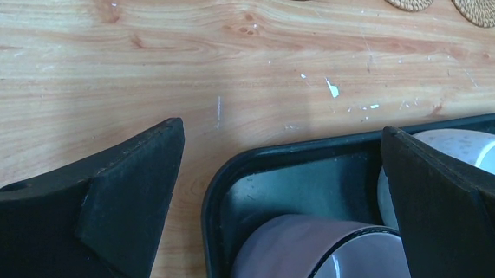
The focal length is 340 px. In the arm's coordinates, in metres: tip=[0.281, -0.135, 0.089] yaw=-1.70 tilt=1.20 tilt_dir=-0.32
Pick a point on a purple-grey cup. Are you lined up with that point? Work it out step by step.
Purple-grey cup: at (295, 259)
Going straight down, the gripper lands at: (227, 147)
Error right in the picture ~ 0.013 m
Error up in the picture ~ -0.056 m
Picture right, in the arm's axes = (cos(yaw), sin(yaw)) = (cos(-1.70), sin(-1.70)) = (-0.129, -0.992)
Picture up, in the arm's axes = (-sin(yaw), cos(yaw)) = (0.992, -0.129)
Move = error right * picture right + error up * picture up = 0.013 * (-0.129, -0.992) + (-0.056) * (0.992, -0.129) = (-0.057, -0.006) m
Target = tip + move = (0.281, -0.135) + (-0.057, -0.006) = (0.224, -0.141) m
Distance to move = sqrt((-0.057)**2 + (-0.006)**2) = 0.057 m
Lined up (within 0.02 m)? 0.057 >= 0.02, so no
